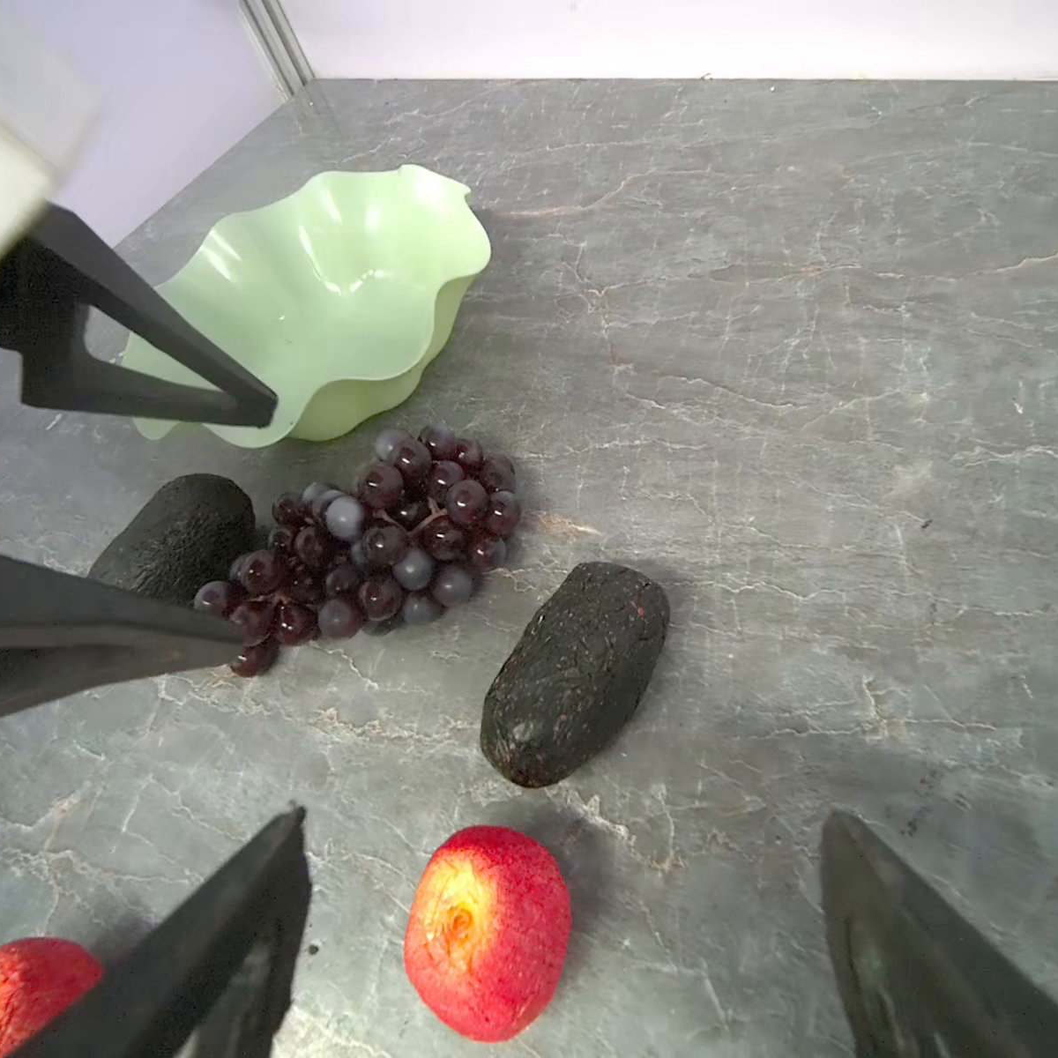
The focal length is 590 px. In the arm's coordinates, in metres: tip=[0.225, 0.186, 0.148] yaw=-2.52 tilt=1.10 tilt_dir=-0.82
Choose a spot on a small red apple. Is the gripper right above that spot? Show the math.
Small red apple: pixel (491, 905)
Where the gripper would land: (649, 907)
Gap right in the image ≈ -0.041 m
Gap up in the image ≈ -0.002 m
Image right, in the arm's axes = (cos(yaw), sin(yaw)) = (cos(-2.52), sin(-2.52)) = (-0.813, -0.582)
Image up, in the arm's axes = (-sin(yaw), cos(yaw)) = (0.582, -0.813)
Move = gap right · image right + gap up · image up = -0.041 · (-0.813, -0.582) + (-0.002) · (0.582, -0.813) = (0.032, 0.025) m
Goal = tip + move = (0.225, 0.186) + (0.032, 0.025) = (0.257, 0.211) m
Distance to move = √(0.032² + 0.025²) = 0.041 m
Lined up (within 0.02 m)? 0.041 ≥ 0.02, so no
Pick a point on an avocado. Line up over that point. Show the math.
Avocado: pixel (573, 677)
Where the gripper would land: (649, 907)
Gap right in the image ≈ -0.015 m
Gap up in the image ≈ 0.060 m
Image right, in the arm's axes = (cos(yaw), sin(yaw)) = (cos(-2.52), sin(-2.52)) = (-0.813, -0.582)
Image up, in the arm's axes = (-sin(yaw), cos(yaw)) = (0.582, -0.813)
Move = gap right · image right + gap up · image up = -0.015 · (-0.813, -0.582) + 0.060 · (0.582, -0.813) = (0.047, -0.040) m
Goal = tip + move = (0.225, 0.186) + (0.047, -0.040) = (0.272, 0.146) m
Distance to move = √(0.047² + (-0.040)²) = 0.062 m
Lined up to begin with (within 0.02 m)? 0.062 ≥ 0.02, so no
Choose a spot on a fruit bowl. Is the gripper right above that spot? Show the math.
Fruit bowl: pixel (320, 284)
Where the gripper would land: (649, 907)
Gap right in the image ≈ -0.200 m
Gap up in the image ≈ 0.356 m
Image right, in the arm's axes = (cos(yaw), sin(yaw)) = (cos(-2.52), sin(-2.52)) = (-0.813, -0.582)
Image up, in the arm's axes = (-sin(yaw), cos(yaw)) = (0.582, -0.813)
Move = gap right · image right + gap up · image up = -0.200 · (-0.813, -0.582) + 0.356 · (0.582, -0.813) = (0.370, -0.173) m
Goal = tip + move = (0.225, 0.186) + (0.370, -0.173) = (0.595, 0.013) m
Distance to move = √(0.370² + (-0.173)²) = 0.408 m
Lined up (within 0.02 m)? 0.408 ≥ 0.02, so no
